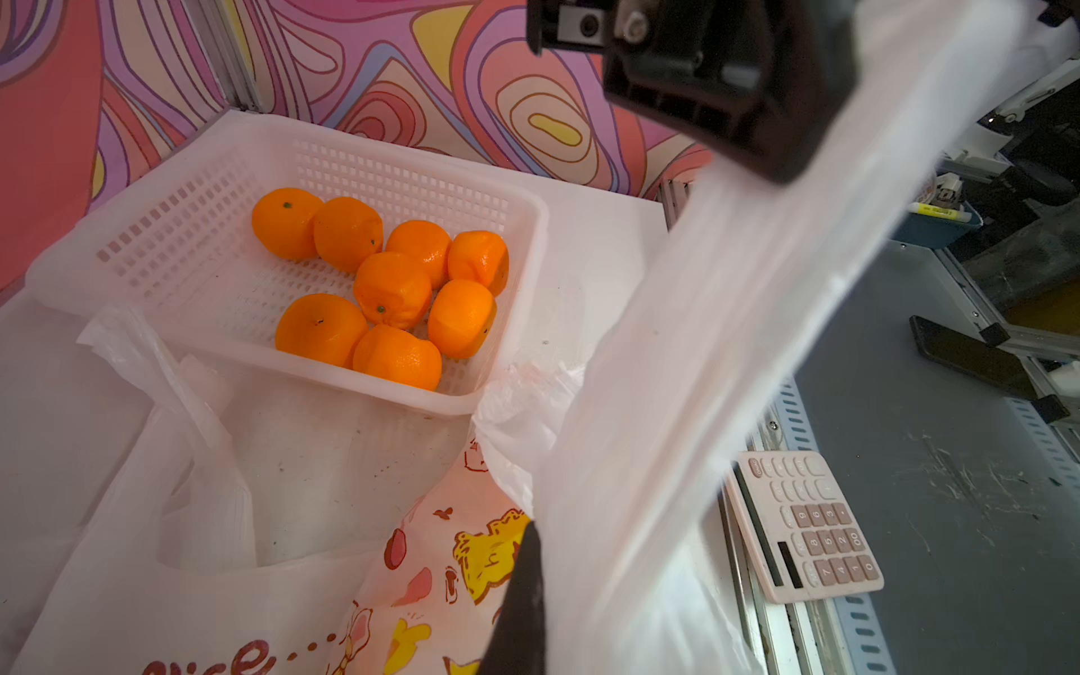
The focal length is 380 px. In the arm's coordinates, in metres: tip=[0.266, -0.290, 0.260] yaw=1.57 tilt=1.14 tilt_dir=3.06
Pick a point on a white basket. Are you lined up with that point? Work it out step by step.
White basket: pixel (166, 251)
Where the gripper would land, going straight down: (486, 615)
Offset right in the picture ~ -0.314 m
Offset up in the picture ~ 0.246 m
Picture right, in the arm's axes = (cos(yaw), sin(yaw)) = (cos(1.57), sin(1.57)) = (0.001, 1.000)
Picture up, in the arm's axes = (-sin(yaw), cos(yaw)) = (-1.000, 0.001)
Move = offset right * picture right + offset up * picture up = -0.314 * (0.001, 1.000) + 0.246 * (-1.000, 0.001) = (-0.246, -0.314) m
Target = tip + move = (0.266, -0.290) + (-0.246, -0.314) = (0.020, -0.604) m
Length of the move = sqrt((-0.246)**2 + (-0.314)**2) = 0.399 m
Lined up (within 0.02 m)? 0.399 >= 0.02, so no
